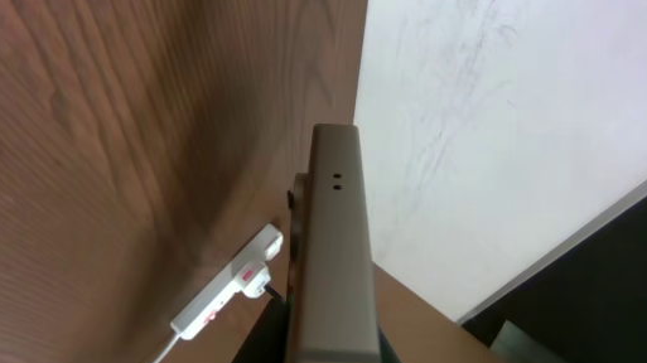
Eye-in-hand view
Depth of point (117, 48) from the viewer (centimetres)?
26.1 centimetres
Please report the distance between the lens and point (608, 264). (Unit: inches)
27.8 inches
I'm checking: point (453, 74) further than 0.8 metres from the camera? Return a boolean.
false
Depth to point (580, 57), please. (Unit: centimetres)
37.6 centimetres
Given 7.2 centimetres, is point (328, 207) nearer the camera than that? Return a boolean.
false
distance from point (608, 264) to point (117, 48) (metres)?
0.798 metres
